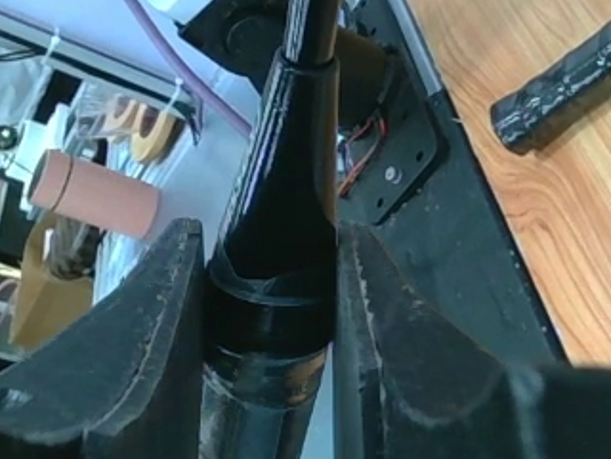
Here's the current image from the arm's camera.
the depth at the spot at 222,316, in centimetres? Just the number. 13.2
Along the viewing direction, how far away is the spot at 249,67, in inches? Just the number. 18.9
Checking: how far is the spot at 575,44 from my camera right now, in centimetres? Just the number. 40.6
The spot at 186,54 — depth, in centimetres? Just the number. 86.2
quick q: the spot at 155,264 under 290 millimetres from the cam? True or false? true
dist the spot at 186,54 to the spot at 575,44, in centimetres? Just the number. 53.5
